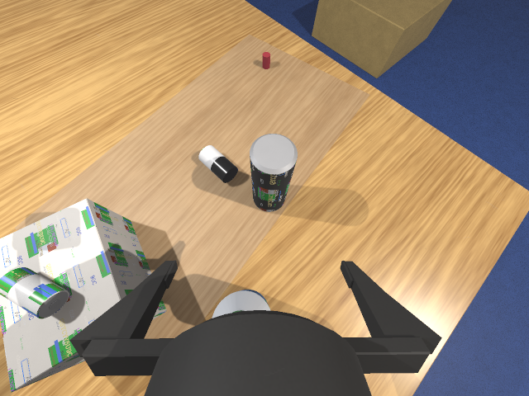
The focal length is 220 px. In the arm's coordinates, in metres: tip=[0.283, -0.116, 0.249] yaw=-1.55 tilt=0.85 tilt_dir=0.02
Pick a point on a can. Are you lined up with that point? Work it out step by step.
Can: at (271, 170)
Spot straight below the gripper: (259, 277)
Gap right in the image ≈ 0.012 m
Gap up in the image ≈ 0.101 m
Image right, in the arm's axes = (cos(yaw), sin(yaw)) = (cos(-1.55), sin(-1.55)) = (0.021, -1.000)
Image up, in the arm's axes = (-sin(yaw), cos(yaw)) = (1.000, 0.021)
Move = gap right × image right + gap up × image up = 0.012 × (0.021, -1.000) + 0.101 × (1.000, 0.021) = (0.101, -0.010) m
Goal = tip + move = (0.283, -0.116) + (0.101, -0.010) = (0.384, -0.126) m
Distance to move = √(0.101² + (-0.010)²) = 0.101 m
Lined up (within 0.02 m)? 0.101 ≥ 0.02, so no
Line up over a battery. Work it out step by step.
Battery: at (217, 163)
Spot straight below the gripper: (259, 277)
Gap right in the image ≈ -0.068 m
Gap up in the image ≈ 0.168 m
Image right, in the arm's axes = (cos(yaw), sin(yaw)) = (cos(-1.55), sin(-1.55)) = (0.021, -1.000)
Image up, in the arm's axes = (-sin(yaw), cos(yaw)) = (1.000, 0.021)
Move = gap right × image right + gap up × image up = -0.068 × (0.021, -1.000) + 0.168 × (1.000, 0.021) = (0.167, 0.072) m
Goal = tip + move = (0.283, -0.116) + (0.167, 0.072) = (0.450, -0.044) m
Distance to move = √(0.167² + 0.072²) = 0.182 m
Lined up before moving (within 0.02 m)? 0.182 ≥ 0.02, so no
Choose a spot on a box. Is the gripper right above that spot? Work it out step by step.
Box: at (77, 264)
Spot straight below the gripper: (259, 277)
Gap right in the image ≈ -0.190 m
Gap up in the image ≈ 0.010 m
Image right, in the arm's axes = (cos(yaw), sin(yaw)) = (cos(-1.55), sin(-1.55)) = (0.021, -1.000)
Image up, in the arm's axes = (-sin(yaw), cos(yaw)) = (1.000, 0.021)
Move = gap right × image right + gap up × image up = -0.190 × (0.021, -1.000) + 0.010 × (1.000, 0.021) = (0.006, 0.190) m
Goal = tip + move = (0.283, -0.116) + (0.006, 0.190) = (0.289, 0.074) m
Distance to move = √(0.006² + 0.190²) = 0.190 m
Lined up (within 0.02 m)? 0.190 ≥ 0.02, so no
